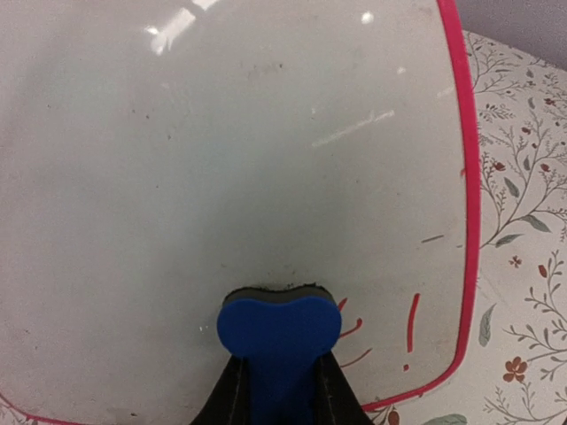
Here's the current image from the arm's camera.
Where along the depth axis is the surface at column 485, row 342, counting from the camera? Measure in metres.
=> ~0.151 metres
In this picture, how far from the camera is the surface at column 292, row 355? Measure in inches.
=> ~3.3 inches
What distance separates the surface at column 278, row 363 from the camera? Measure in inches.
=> ~3.3 inches
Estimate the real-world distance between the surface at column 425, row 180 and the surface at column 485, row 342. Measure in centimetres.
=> ~14.5 centimetres
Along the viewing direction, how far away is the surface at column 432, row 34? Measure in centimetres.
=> ~6.9 centimetres
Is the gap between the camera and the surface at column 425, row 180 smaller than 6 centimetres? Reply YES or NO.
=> NO
